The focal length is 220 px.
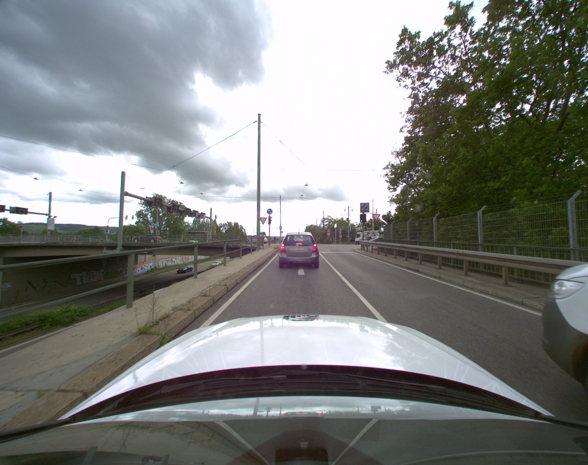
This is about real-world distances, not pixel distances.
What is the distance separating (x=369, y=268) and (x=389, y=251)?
6.49m

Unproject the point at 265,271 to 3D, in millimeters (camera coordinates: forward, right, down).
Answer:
(8615, -1292, 1563)

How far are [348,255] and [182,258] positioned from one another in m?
66.2

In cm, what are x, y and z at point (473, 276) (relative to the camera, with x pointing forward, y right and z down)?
(676, 538, 138)

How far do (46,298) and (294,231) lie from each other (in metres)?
36.4

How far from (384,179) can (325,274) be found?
14382mm

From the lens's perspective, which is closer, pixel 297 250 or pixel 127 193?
pixel 297 250

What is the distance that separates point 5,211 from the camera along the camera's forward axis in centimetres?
3840

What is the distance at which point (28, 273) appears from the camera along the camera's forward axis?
89.7ft

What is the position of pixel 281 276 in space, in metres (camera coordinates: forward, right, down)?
(7.62, -0.57, 1.53)

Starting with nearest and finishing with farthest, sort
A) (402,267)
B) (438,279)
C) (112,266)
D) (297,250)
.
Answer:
(438,279), (297,250), (402,267), (112,266)

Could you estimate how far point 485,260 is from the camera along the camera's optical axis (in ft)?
20.3

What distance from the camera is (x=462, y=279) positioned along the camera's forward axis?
636 centimetres

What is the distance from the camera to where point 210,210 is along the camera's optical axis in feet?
160

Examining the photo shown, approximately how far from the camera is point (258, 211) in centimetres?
1881

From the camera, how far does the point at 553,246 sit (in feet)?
16.8

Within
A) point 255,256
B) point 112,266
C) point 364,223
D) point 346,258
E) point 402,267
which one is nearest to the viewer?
point 402,267

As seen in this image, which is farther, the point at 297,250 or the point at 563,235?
the point at 297,250

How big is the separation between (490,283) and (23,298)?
1754 inches

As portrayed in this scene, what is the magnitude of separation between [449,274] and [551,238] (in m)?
2.53

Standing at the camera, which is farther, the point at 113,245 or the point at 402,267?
the point at 113,245

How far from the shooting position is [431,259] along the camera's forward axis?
9.98m

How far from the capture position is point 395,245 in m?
12.2
